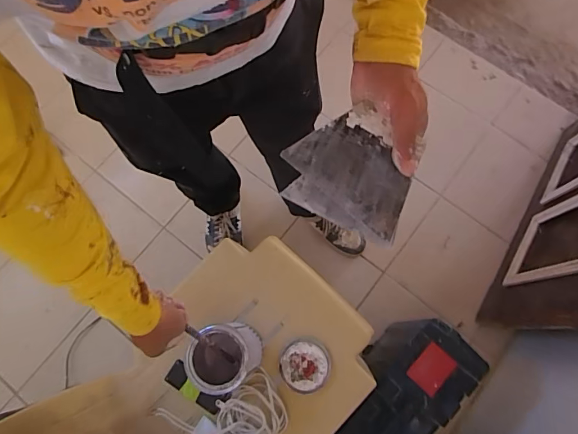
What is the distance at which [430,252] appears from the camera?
1.290 metres

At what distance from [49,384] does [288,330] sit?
0.873 meters

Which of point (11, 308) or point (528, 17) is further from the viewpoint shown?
point (528, 17)

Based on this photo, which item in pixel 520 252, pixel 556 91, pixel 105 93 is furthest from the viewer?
pixel 556 91

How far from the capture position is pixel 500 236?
4.266ft

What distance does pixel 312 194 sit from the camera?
18.06 inches

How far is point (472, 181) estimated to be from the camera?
135.0 cm

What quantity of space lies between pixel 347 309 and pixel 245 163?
2.068 ft

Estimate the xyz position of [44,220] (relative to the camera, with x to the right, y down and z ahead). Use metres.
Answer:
(-0.208, 0.003, 0.354)

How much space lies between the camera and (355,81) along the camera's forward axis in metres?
0.430

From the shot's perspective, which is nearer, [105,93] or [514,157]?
[105,93]

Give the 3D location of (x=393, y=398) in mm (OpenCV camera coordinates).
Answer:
(203, 351, 806)

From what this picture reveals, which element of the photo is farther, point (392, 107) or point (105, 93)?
point (105, 93)

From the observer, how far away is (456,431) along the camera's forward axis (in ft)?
3.834

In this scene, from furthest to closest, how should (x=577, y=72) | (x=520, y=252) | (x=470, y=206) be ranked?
(x=577, y=72) > (x=470, y=206) > (x=520, y=252)

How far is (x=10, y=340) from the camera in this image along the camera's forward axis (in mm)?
1230

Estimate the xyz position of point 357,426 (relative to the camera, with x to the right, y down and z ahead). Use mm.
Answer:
(132, 401, 796)

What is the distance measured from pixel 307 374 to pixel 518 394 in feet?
2.192

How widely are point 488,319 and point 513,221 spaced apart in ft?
1.070

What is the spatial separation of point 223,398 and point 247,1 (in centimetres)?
67.6

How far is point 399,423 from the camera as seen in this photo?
78.9 centimetres

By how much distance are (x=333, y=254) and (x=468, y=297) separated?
421mm

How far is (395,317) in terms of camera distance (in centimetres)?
123.8
